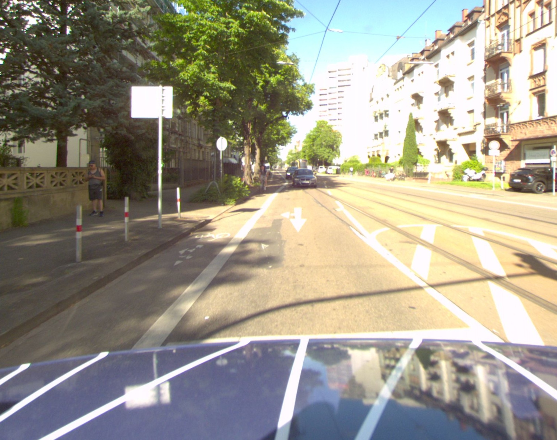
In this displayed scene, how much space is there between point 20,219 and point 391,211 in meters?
10.7

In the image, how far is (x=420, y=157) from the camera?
36993 mm

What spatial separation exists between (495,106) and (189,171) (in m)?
27.0

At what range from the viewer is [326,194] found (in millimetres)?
19074

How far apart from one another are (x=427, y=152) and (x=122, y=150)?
38051mm

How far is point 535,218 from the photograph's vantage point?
10.5m

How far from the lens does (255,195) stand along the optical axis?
20928 mm

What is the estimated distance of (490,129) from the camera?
28680 millimetres

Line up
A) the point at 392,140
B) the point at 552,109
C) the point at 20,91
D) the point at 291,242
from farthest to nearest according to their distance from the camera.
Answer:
the point at 392,140
the point at 552,109
the point at 20,91
the point at 291,242

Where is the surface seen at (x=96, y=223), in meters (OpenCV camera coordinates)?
(-5.02, 0.03, 9.90)

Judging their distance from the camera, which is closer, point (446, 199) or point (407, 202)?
point (407, 202)

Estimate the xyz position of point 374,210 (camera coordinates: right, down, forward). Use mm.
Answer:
(3594, -368, 12171)

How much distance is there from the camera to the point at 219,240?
27.1ft

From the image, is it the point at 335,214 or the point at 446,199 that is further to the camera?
the point at 446,199

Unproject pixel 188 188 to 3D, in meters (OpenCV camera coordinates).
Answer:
(-5.92, -2.20, 23.12)

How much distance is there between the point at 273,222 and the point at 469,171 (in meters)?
25.8

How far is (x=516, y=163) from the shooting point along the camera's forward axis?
25807 millimetres

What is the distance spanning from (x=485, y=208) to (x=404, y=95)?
42294 mm

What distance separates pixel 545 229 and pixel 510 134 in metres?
22.7

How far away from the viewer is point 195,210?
13.3m

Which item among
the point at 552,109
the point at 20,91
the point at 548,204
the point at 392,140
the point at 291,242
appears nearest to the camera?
the point at 291,242

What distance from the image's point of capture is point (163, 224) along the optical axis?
999 cm
